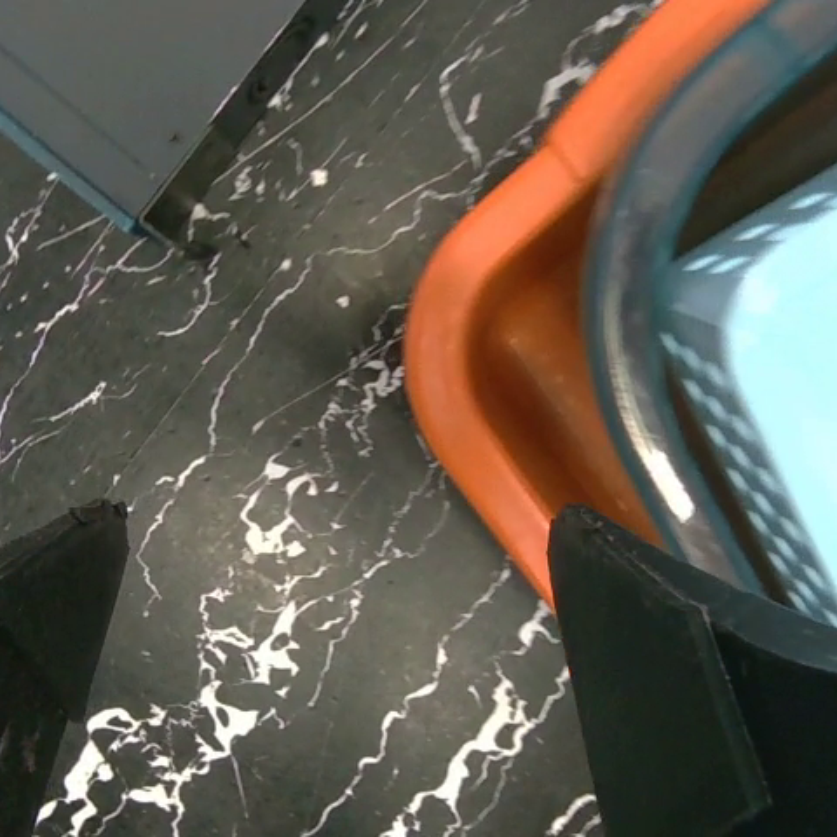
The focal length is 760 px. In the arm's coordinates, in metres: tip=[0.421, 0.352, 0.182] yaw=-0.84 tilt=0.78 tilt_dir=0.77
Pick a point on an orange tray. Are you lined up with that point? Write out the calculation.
Orange tray: pixel (515, 244)
Spot straight below the gripper: (359, 432)
Error right in the picture ≈ 0.044 m
Error up in the picture ≈ 0.059 m
Picture right, in the arm's axes = (cos(yaw), sin(yaw)) = (cos(-0.84), sin(-0.84)) = (0.667, -0.745)
Picture up, in the arm's axes = (-sin(yaw), cos(yaw)) = (0.745, 0.667)
Move = error right · picture right + error up · picture up = 0.044 · (0.667, -0.745) + 0.059 · (0.745, 0.667) = (0.073, 0.007) m
New position = tip + move = (0.421, 0.352) + (0.073, 0.007) = (0.494, 0.359) m
Distance to move = √(0.073² + 0.007²) = 0.073 m
Lined up (within 0.02 m)? 0.073 ≥ 0.02, so no
